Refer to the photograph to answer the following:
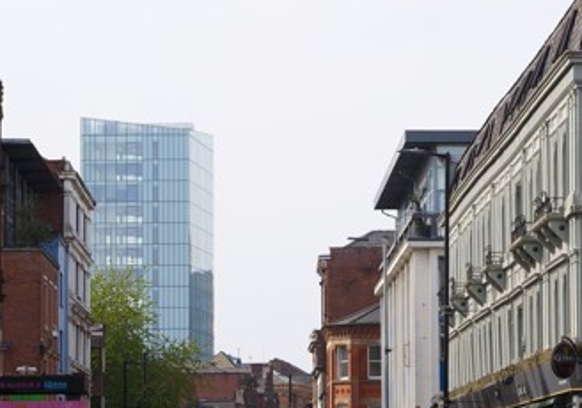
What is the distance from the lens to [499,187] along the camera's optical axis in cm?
6437

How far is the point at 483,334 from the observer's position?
229 ft

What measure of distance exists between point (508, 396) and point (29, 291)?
2146 cm

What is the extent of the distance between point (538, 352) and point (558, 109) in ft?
23.1

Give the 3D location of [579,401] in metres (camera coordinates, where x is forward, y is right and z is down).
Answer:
(49.32, 6.74, 4.62)

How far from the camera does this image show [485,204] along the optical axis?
225 feet

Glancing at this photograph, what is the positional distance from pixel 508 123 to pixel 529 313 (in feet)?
20.8

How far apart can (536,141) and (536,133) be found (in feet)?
0.71

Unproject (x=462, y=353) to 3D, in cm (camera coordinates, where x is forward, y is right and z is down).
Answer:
(7774, 629, 550)

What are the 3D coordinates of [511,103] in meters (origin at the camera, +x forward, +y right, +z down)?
(63.54, 6.61, -3.00)

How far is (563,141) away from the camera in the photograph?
50849mm

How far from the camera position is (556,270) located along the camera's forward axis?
52509 millimetres

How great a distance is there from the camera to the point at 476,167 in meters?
70.6

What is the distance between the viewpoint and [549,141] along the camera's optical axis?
174ft

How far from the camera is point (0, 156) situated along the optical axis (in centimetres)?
6697

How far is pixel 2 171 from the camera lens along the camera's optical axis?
67.4m
